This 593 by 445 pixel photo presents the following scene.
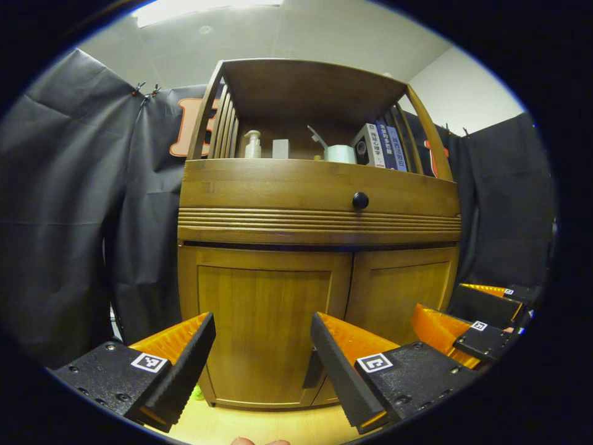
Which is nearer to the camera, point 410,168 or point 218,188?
point 218,188

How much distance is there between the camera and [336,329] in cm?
11.4

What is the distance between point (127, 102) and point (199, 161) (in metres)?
0.704

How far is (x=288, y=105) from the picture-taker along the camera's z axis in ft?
1.899

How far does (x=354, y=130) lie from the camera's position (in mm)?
687

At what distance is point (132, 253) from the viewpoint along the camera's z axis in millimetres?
496

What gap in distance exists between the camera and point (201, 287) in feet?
0.851

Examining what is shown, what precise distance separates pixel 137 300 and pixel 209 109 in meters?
0.724

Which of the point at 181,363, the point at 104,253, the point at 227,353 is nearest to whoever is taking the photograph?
the point at 181,363

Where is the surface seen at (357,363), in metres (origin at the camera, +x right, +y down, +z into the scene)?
(0.032, 0.072, 0.066)

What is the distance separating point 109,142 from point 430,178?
0.931 meters

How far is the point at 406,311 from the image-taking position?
304 millimetres

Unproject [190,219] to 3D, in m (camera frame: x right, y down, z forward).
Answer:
(-0.154, -0.005, 0.258)

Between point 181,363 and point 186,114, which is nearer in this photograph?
point 181,363

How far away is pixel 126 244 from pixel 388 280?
2.471ft

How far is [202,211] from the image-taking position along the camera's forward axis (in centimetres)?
26.4

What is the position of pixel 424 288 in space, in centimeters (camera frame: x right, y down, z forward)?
(26.1, 14.5, 31.5)

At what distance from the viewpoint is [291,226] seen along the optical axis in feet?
0.918

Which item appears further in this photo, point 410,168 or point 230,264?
point 410,168

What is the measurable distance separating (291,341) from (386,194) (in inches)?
12.52

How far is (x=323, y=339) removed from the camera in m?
0.109

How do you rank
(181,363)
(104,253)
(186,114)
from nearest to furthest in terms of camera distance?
1. (181,363)
2. (104,253)
3. (186,114)

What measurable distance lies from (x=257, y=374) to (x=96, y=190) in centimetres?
70.2
